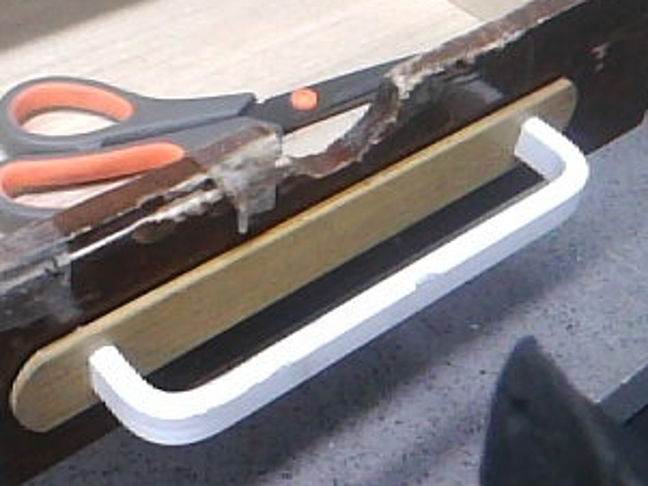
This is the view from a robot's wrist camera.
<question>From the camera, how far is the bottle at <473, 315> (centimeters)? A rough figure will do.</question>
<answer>This image doesn't seem to have a bottle in it.</answer>
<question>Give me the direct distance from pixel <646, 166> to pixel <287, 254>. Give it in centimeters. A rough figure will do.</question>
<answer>33 centimetres</answer>
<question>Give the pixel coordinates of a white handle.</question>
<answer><364, 302></answer>
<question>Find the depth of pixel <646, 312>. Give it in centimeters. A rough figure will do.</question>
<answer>48 centimetres</answer>
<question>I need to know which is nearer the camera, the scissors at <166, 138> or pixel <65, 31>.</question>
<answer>the scissors at <166, 138></answer>
